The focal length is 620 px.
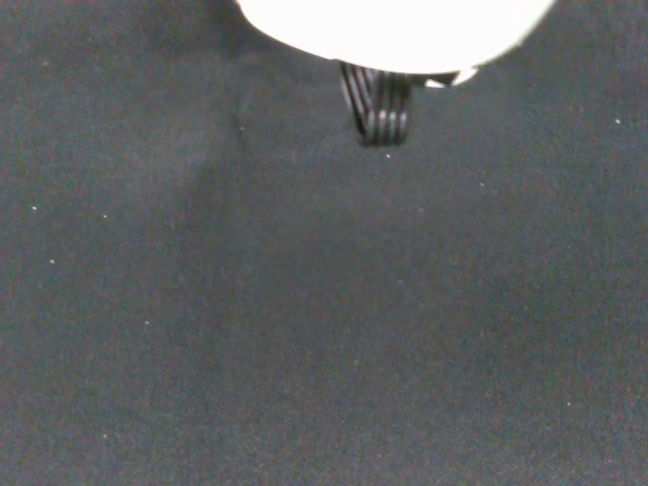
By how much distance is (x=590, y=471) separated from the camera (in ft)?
0.515

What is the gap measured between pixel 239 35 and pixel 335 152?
0.166 ft

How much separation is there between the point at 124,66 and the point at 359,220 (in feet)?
0.303

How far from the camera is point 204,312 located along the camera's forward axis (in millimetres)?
178

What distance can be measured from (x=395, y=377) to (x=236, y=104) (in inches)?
3.74

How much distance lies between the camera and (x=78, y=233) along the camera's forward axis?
188 mm

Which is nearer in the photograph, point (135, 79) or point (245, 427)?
point (245, 427)

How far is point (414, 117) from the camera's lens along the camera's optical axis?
0.603ft

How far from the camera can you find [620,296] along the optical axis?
0.544 ft

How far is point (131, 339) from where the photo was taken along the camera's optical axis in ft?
0.587

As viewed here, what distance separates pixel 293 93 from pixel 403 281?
0.067 meters

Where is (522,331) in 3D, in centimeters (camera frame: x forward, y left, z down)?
(16.7, -5.2, 2.4)

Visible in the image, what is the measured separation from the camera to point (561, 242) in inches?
6.72

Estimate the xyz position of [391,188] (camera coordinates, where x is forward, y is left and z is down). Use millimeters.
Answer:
(180, -19, -16)

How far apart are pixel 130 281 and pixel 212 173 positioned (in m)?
0.040

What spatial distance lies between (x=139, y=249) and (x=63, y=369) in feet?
0.131

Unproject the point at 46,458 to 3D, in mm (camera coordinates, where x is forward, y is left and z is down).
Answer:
(174, 78, 60)

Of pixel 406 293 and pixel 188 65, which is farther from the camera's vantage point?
pixel 188 65

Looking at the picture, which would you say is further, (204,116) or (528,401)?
(204,116)

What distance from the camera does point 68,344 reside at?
0.593 ft

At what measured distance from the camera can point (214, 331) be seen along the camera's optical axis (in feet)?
0.579
